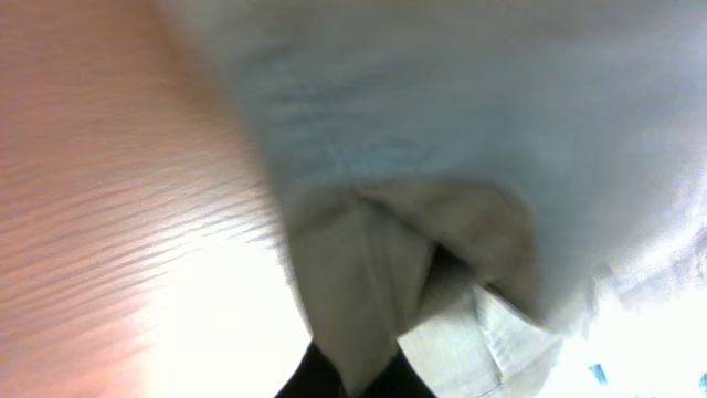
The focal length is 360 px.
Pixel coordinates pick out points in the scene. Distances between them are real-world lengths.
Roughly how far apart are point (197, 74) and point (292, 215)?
0.074 m

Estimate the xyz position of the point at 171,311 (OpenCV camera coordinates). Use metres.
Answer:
(-0.089, 0.057, 0.178)

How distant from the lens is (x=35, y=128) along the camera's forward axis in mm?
148

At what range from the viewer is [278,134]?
161 millimetres

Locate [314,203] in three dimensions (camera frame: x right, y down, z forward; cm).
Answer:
(-1.8, 0.3, 17.6)

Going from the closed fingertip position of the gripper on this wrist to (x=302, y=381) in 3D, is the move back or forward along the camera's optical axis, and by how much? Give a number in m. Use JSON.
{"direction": "back", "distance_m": 0.038}

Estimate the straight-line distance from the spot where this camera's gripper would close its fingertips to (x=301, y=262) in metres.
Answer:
0.089

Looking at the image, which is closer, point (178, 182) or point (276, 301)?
point (178, 182)

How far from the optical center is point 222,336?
186 mm

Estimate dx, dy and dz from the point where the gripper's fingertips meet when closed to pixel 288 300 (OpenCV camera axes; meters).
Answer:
(-0.032, 0.019, 0.093)

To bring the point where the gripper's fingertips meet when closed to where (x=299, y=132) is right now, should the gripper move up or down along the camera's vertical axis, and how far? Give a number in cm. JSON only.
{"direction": "up", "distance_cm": 6.4}

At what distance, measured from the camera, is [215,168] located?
16.3 centimetres

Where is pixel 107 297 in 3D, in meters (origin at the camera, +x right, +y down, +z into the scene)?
(-0.117, 0.048, 0.171)

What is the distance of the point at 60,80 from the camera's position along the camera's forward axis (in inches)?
5.72

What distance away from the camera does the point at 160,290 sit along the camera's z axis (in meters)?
0.174

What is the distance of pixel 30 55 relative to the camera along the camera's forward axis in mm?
142

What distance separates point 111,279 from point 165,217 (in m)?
0.040

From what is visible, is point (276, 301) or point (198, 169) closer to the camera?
point (198, 169)

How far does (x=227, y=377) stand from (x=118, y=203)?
10.7cm

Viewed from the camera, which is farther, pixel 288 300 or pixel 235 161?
pixel 288 300

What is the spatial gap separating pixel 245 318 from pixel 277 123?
0.336 feet

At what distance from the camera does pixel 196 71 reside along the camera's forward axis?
0.147 m

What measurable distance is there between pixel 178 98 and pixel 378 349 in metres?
0.136

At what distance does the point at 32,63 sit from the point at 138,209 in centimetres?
7.0

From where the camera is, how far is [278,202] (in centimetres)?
17.3
